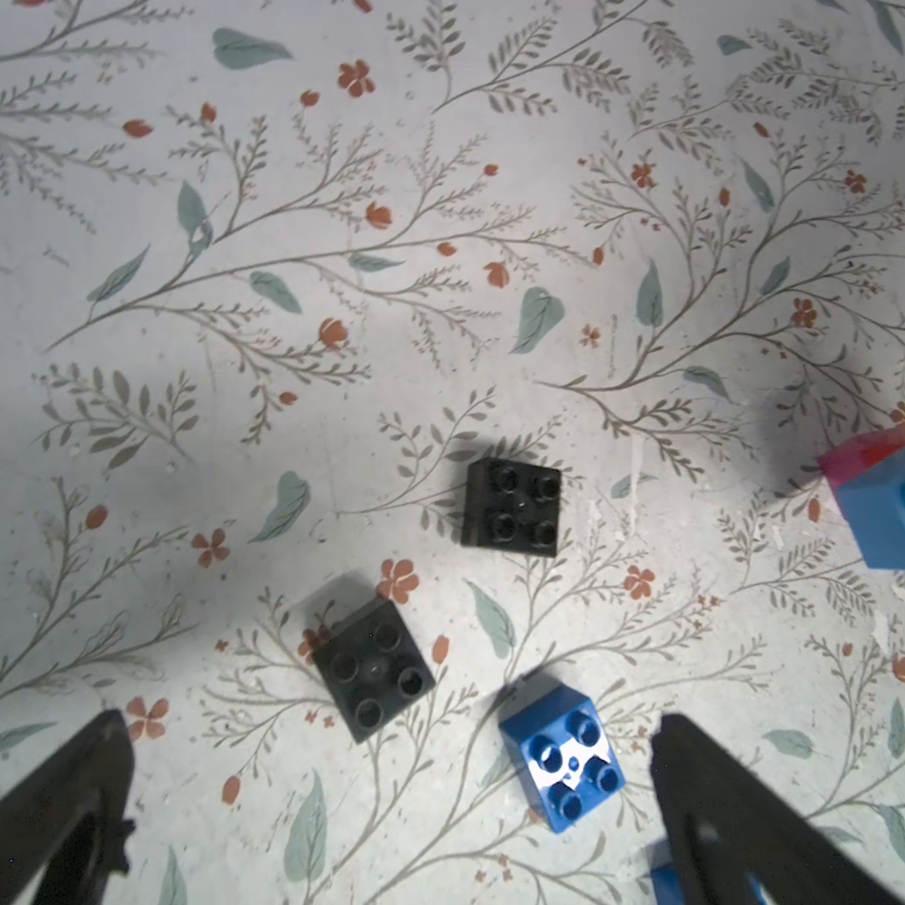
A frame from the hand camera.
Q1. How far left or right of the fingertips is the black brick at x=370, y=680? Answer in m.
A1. left by 0.012 m

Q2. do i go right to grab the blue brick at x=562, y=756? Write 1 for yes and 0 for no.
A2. 1

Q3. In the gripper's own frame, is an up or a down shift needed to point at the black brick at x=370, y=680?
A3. down

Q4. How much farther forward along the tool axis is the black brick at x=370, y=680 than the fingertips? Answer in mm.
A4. roughly 54 mm

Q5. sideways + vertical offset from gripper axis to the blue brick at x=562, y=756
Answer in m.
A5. right by 0.053 m; down by 0.077 m

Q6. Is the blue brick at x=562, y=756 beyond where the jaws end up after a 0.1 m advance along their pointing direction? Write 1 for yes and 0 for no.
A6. 0

